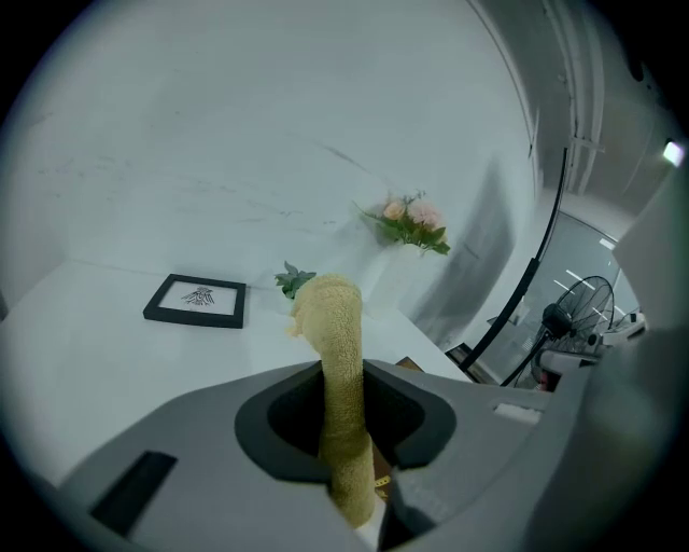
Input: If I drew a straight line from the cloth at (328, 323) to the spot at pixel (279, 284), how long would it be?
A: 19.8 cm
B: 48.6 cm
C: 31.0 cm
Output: A: 19.8 cm
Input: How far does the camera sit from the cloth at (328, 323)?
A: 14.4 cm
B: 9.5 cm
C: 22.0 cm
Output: B: 9.5 cm
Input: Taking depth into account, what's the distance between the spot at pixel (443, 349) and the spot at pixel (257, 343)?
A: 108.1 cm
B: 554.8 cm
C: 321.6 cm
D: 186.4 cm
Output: D: 186.4 cm
